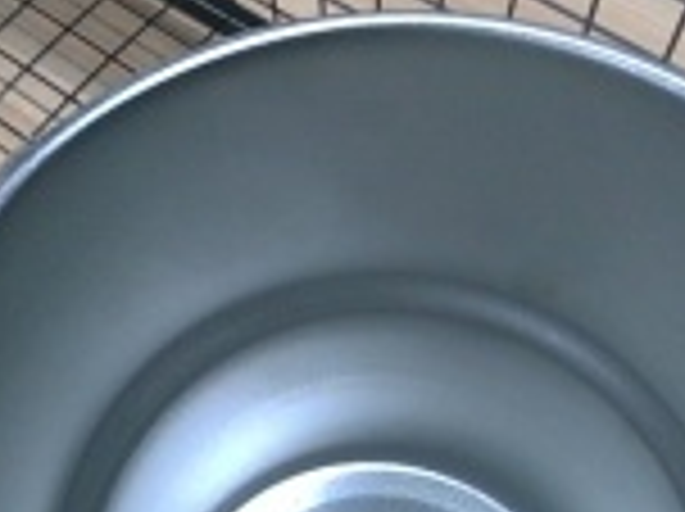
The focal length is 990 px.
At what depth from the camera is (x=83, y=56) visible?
215 millimetres

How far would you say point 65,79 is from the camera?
8.37 inches

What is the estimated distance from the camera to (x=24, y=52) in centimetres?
21.6

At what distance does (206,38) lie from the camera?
21.8cm

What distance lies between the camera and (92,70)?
0.701 ft

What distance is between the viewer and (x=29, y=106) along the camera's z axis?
210mm

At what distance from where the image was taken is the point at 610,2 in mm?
219

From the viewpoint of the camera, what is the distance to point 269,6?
21.6 centimetres

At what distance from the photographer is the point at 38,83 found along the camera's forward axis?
21.2cm
